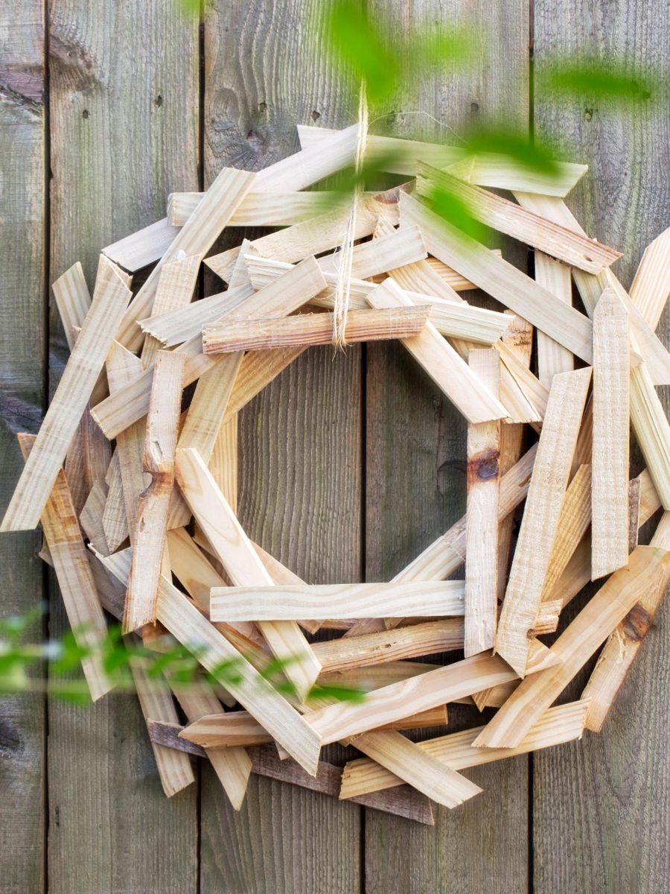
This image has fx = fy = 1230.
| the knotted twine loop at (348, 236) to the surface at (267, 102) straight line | 16.4cm |
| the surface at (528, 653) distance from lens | 90.9cm |
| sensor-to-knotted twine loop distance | 90.6cm |
